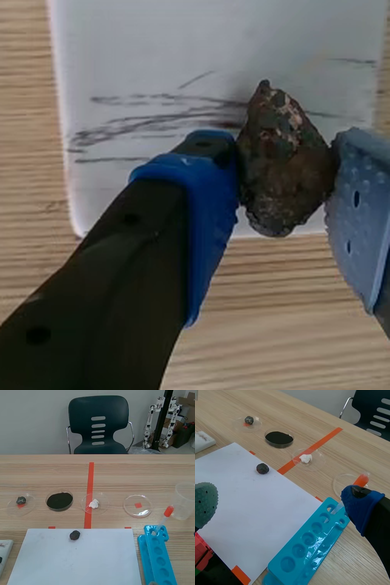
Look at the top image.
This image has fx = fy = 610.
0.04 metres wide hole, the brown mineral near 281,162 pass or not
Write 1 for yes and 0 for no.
1
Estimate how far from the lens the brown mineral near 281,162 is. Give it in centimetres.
12.5 centimetres
